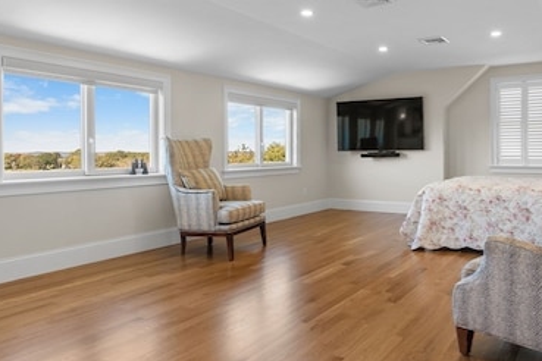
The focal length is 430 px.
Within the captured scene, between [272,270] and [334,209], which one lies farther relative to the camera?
[334,209]

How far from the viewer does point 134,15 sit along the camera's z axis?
395cm

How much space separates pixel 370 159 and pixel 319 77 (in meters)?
1.87

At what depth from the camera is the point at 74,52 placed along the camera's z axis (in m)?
4.54

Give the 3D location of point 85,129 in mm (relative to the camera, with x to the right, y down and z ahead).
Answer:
(-1868, -546, 4812)

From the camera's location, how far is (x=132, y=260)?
4.79 metres

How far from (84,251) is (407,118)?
16.5 feet

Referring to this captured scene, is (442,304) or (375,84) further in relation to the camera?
(375,84)

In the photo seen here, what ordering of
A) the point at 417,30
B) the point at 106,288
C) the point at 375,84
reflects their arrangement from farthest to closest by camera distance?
1. the point at 375,84
2. the point at 417,30
3. the point at 106,288

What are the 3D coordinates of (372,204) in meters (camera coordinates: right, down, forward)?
(1.85, 0.43, 7.58)

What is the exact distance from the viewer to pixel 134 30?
13.9 feet

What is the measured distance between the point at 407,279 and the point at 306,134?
4.42 m

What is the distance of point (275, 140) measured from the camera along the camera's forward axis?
286 inches

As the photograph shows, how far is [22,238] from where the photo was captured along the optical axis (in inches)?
170

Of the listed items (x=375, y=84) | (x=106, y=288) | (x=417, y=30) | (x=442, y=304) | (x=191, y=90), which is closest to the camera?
(x=442, y=304)

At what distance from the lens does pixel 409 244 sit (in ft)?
16.0

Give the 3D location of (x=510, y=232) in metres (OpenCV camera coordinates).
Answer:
(2.46, 0.54, 4.10)

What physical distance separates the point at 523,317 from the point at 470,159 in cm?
539

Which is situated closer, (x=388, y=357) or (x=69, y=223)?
(x=388, y=357)

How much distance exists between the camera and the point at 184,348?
2607 millimetres

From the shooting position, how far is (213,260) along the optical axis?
4.63 m

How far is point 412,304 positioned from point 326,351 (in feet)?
3.05

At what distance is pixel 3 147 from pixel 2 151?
0.07 metres
